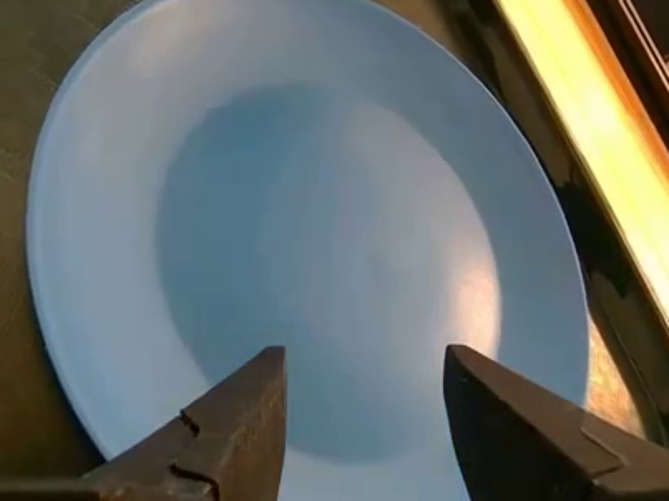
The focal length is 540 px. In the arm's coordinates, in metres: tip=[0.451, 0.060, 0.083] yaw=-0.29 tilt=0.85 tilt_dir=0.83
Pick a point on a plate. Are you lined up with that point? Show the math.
Plate: pixel (291, 198)
Where the gripper would land, going straight down: (239, 415)
Error right in the picture: about 0.014 m
Error up in the picture: about 0.085 m
Picture right, in the arm's axes = (cos(yaw), sin(yaw)) = (cos(-0.29), sin(-0.29)) = (0.958, -0.286)
Picture up, in the arm's axes = (-sin(yaw), cos(yaw)) = (0.286, 0.958)
Move = error right * picture right + error up * picture up = 0.014 * (0.958, -0.286) + 0.085 * (0.286, 0.958) = (0.038, 0.077) m
Goal = tip + move = (0.451, 0.060) + (0.038, 0.077) = (0.489, 0.137) m
Length of the move = sqrt(0.038^2 + 0.077^2) = 0.086 m
Lined up (within 0.02 m)? 0.086 >= 0.02, so no
